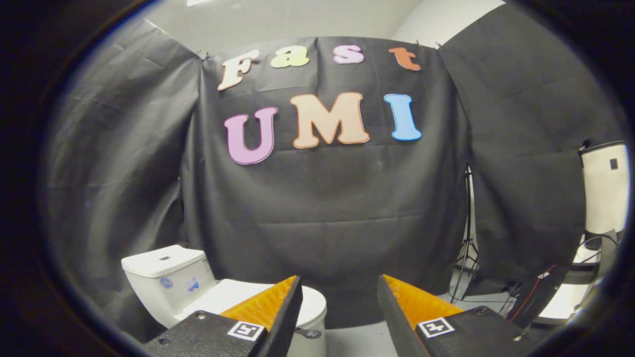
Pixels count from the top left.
(1) At what distance from the camera does pixel column 327, row 60 appear?
1. 89 centimetres
2. 55 centimetres
3. 34 centimetres
Solution: 1
(2) Of the two, pixel column 325, row 249 and pixel column 208, row 122, which is closest to the camera?
1. pixel column 208, row 122
2. pixel column 325, row 249
Solution: 2
(3) does pixel column 179, row 224 sit further than 50 centimetres away from the lens
1. No
2. Yes
Solution: 2
(4) In this picture, how far from the camera is pixel column 376, row 116?
1. 45 centimetres
2. 25 centimetres
3. 82 centimetres
Solution: 3
(5) Find the depth of pixel column 302, row 245.
1. 34 centimetres
2. 75 centimetres
3. 163 centimetres
4. 16 centimetres
Solution: 2
(6) What's the distance to pixel column 381, row 96 from the camera position?
1. 83 centimetres
2. 41 centimetres
3. 20 centimetres
4. 170 centimetres
Solution: 1
